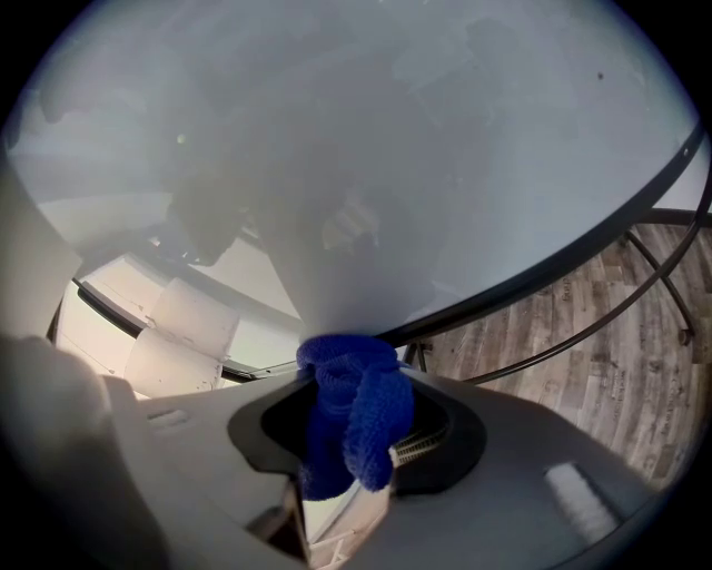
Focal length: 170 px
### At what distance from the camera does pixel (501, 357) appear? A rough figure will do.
I'd estimate 59 cm.

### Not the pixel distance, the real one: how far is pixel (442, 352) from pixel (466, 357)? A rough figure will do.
approx 14 cm

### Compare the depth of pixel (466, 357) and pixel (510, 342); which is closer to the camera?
Looks like pixel (510, 342).

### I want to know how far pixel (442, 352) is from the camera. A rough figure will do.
Depth: 82 cm.

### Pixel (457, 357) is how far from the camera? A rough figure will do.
It's 74 cm away.

